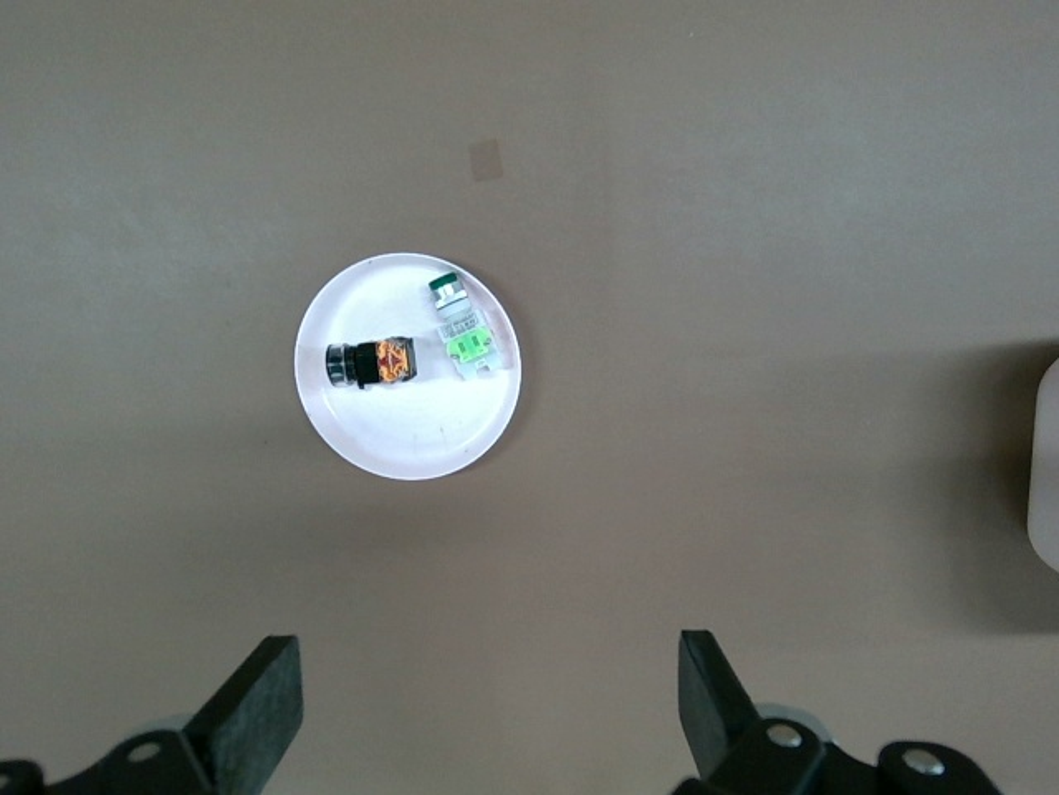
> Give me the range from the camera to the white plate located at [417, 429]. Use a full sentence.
Seen from the camera, the white plate located at [417, 429] lies at a depth of 54.5 cm.
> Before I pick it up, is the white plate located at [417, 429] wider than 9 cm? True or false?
True.
